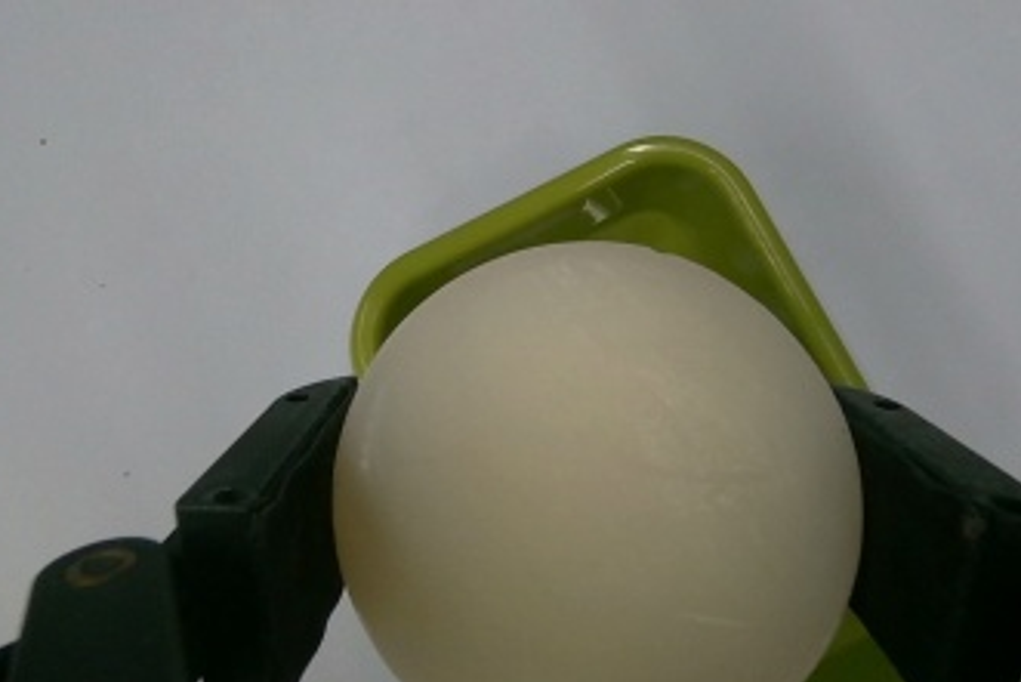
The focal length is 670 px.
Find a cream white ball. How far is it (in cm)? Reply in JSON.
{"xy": [599, 479], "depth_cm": 6.9}
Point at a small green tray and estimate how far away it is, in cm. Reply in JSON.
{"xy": [661, 195], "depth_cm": 15.4}
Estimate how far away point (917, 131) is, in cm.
17.7
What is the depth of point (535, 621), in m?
0.069
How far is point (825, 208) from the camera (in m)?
0.175
